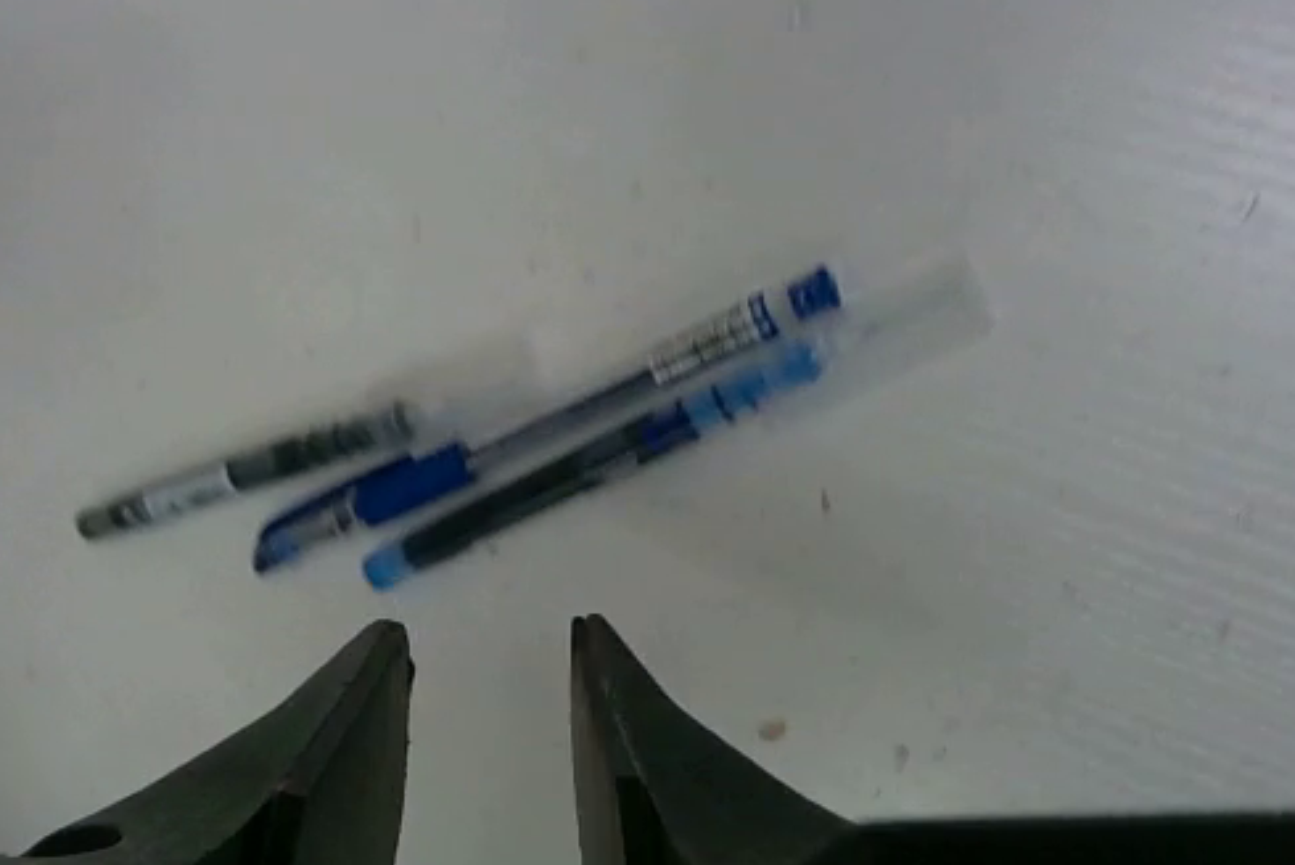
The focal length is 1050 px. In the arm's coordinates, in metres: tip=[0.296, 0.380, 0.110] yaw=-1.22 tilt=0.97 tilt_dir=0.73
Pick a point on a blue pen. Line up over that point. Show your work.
Blue pen: pixel (400, 485)
Spot straight below the gripper: (666, 597)
Error right in the picture ≈ -0.058 m
Error up in the picture ≈ 0.023 m
Picture right, in the arm's axes = (cos(yaw), sin(yaw)) = (cos(-1.22), sin(-1.22)) = (0.344, -0.939)
Picture up, in the arm's axes = (-sin(yaw), cos(yaw)) = (0.939, 0.344)
Move = error right · picture right + error up · picture up = -0.058 · (0.344, -0.939) + 0.023 · (0.939, 0.344) = (0.002, 0.062) m
Target = tip + move = (0.296, 0.380) + (0.002, 0.062) = (0.298, 0.442) m
Distance to move = √(0.002² + 0.062²) = 0.062 m
Lined up before the move (within 0.02 m)? 0.062 ≥ 0.02, so no
